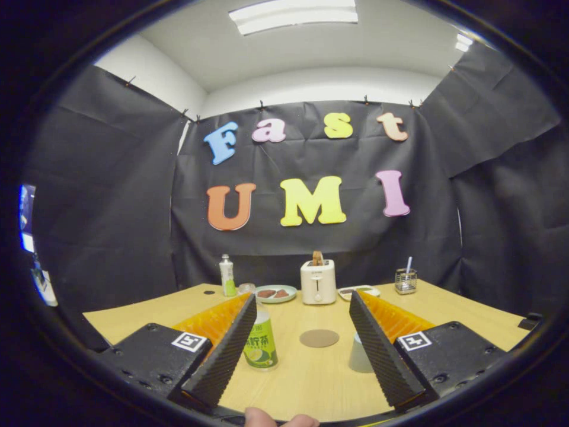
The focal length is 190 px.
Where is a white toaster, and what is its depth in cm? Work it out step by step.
Position in the image: (317, 274)
Opposite edges: (301, 283), (336, 281)
Size in the image = sqrt((336 - 301)**2 + (283 - 281)**2) = 35 px
Physical size ~ 12.7 cm
Depth = focal length * physical size / size in the image = 190 * 12.7 / 35 = 68.9 cm
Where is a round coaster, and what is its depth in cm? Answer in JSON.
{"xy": [317, 338], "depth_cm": 37.2}
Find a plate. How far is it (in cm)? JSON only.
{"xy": [278, 286], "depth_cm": 87.2}
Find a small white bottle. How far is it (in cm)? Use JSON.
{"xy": [225, 265], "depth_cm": 75.4}
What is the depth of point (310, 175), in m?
1.058
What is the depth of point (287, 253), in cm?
97.2
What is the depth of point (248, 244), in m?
1.003
